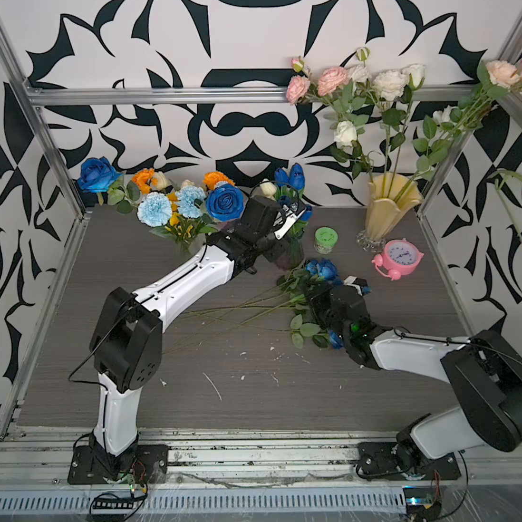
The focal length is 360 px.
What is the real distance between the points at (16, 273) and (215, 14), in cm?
80.3
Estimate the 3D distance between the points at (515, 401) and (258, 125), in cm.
84.6
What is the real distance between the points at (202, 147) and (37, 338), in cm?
71.5
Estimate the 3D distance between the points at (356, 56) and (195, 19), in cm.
39.5
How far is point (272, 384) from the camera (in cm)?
86.5
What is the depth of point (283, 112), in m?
1.02
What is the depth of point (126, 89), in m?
0.95
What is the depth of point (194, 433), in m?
0.81
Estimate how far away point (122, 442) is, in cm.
62.5
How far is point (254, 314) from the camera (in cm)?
96.0
